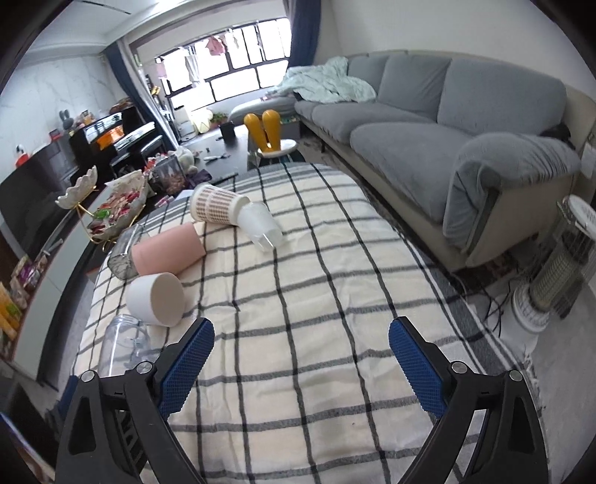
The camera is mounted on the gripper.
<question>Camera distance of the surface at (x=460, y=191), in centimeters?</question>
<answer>~40.9 centimeters</answer>
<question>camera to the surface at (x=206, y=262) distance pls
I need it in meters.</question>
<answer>~0.330 meters</answer>
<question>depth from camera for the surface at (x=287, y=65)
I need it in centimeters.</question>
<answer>~231.3 centimeters</answer>
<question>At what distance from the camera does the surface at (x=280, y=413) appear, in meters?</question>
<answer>~0.173 meters</answer>
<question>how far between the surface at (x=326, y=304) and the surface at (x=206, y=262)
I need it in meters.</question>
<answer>~0.195 meters</answer>
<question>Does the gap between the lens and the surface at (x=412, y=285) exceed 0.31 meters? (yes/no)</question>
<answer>no</answer>
